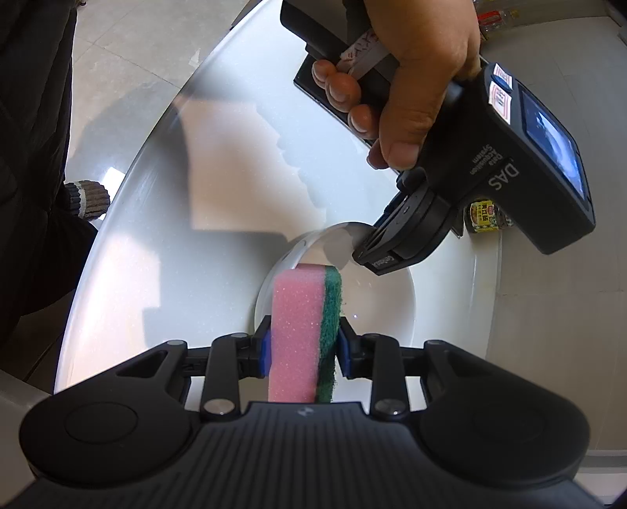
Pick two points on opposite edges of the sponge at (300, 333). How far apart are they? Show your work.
Physical size ≈ 2.7 cm
Edges: (271, 331), (336, 336)
Size in pixels = √((336 − 271)² + (336 − 331)²) = 65 px
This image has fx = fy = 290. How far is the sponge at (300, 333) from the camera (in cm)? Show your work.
Distance = focal length × physical size / size in pixels = 290 × 2.7 / 65 = 12.0 cm
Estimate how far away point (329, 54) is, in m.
0.113
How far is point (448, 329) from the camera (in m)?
0.426
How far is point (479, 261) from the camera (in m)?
0.496
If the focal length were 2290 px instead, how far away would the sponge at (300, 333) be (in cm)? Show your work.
Distance = focal length × physical size / size in pixels = 2290 × 2.7 / 65 = 95.1 cm
